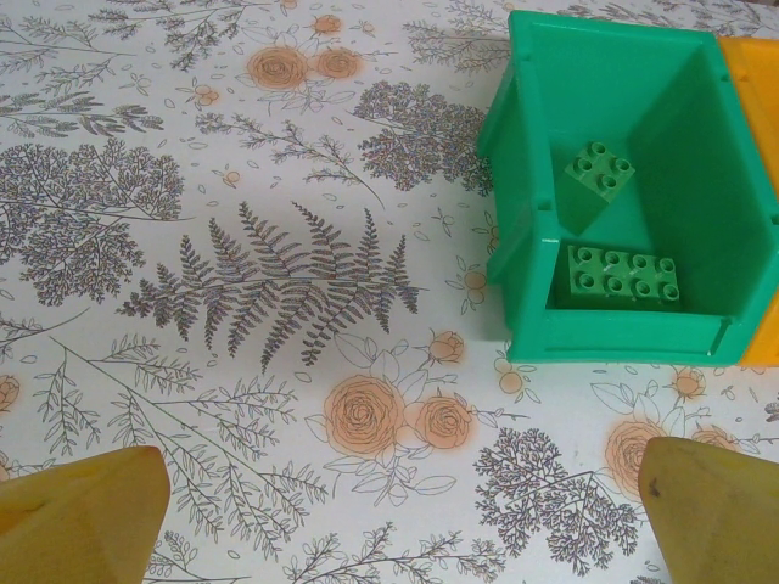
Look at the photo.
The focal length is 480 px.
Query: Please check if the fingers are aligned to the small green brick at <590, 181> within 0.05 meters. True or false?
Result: false
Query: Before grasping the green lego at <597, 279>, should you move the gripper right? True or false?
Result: true
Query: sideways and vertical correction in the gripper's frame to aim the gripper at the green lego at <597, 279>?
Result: 4.3 inches right, 1.4 inches down
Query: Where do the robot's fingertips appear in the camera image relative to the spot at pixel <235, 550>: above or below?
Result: above
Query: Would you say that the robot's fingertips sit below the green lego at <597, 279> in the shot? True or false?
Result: true
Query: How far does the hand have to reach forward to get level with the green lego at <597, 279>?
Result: 6.6 inches
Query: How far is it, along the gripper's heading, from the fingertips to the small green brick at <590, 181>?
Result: 7.6 inches
